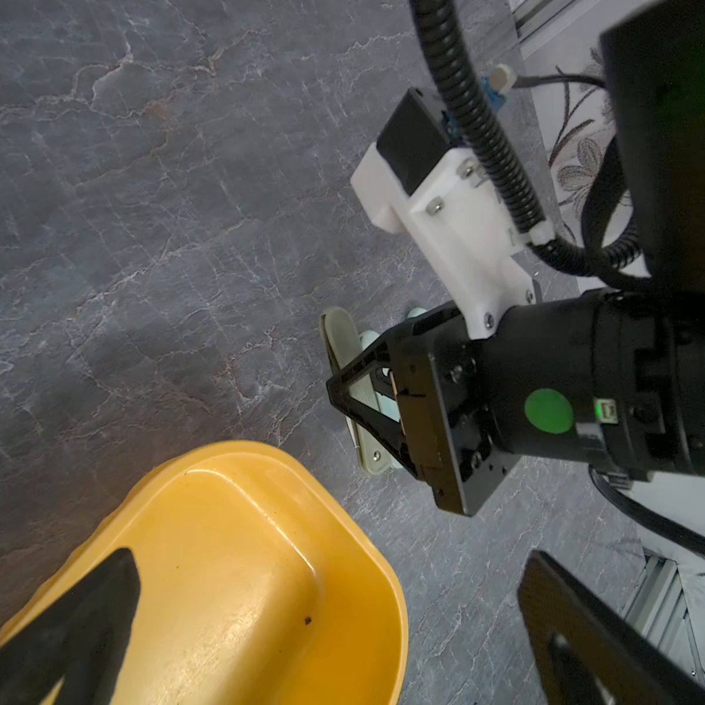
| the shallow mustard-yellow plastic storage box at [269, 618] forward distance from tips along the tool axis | 7.4 cm |
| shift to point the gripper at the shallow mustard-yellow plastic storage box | 3.0 cm to the left, 14.4 cm down |
